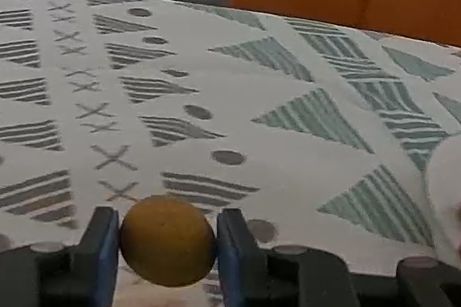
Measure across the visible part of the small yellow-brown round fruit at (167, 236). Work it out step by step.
Physical span ~ 2.2 cm
Opposite edges: (165, 195), (170, 287)
Apparent span = sqrt((170 - 165)**2 + (287 - 195)**2) = 92 px
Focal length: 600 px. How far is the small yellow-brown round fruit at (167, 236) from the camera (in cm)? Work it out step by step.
Depth = focal length * physical span / apparent span = 600 * 2.2 / 92 = 14.3 cm
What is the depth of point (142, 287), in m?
0.234
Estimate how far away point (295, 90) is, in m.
0.412
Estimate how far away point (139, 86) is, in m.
0.369
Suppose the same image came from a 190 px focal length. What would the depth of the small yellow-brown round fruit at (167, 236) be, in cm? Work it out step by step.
Depth = focal length * physical span / apparent span = 190 * 2.2 / 92 = 4.5 cm
